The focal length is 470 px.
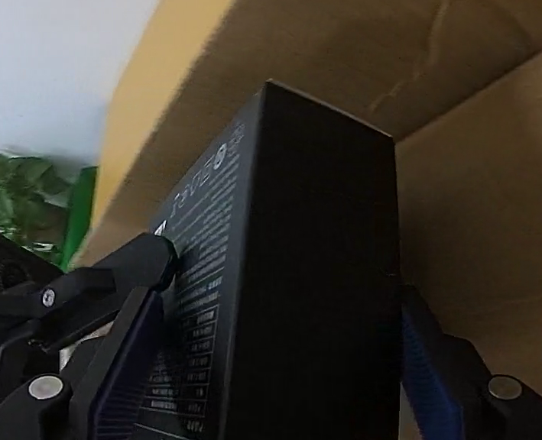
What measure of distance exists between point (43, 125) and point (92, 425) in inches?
42.26

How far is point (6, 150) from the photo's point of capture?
3.622ft

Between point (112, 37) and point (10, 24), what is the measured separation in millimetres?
188

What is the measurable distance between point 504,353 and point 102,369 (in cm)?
10.1

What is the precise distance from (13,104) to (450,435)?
105.6 cm

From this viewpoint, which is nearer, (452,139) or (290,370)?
(290,370)

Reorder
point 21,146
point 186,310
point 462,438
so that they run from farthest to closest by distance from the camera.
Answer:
point 21,146 → point 186,310 → point 462,438

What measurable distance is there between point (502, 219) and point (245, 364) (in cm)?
8.2

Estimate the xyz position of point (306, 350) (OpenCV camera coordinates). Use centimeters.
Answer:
(0.8, 2.8, 9.8)

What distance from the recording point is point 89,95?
887 mm

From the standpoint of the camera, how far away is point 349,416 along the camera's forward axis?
9.8cm

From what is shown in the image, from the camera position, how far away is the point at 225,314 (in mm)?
97

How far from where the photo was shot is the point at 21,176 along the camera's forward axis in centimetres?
110.6

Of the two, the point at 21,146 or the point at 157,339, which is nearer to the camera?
the point at 157,339

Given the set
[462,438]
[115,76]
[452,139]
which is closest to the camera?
[462,438]

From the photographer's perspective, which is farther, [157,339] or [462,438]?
[157,339]

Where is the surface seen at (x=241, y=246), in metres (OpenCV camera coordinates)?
(-0.006, 0.006, 0.099)

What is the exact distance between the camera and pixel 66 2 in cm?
63.0

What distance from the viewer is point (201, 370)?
10.0 cm

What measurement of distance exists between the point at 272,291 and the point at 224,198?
27 mm

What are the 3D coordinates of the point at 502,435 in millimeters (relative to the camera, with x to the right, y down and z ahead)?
(39, 37, 67)

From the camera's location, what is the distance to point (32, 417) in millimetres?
69

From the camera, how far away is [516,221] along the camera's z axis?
4.66 inches
